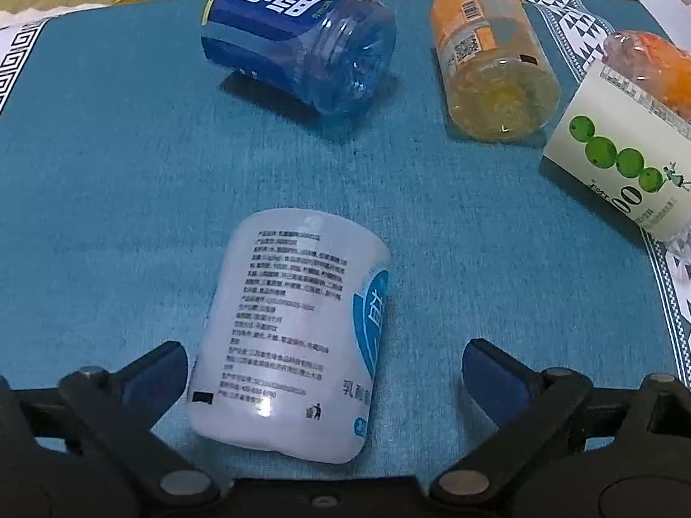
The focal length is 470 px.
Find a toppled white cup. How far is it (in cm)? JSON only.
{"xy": [285, 340], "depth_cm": 13.8}
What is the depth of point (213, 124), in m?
0.249
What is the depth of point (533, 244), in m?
0.217
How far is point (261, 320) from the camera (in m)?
0.142
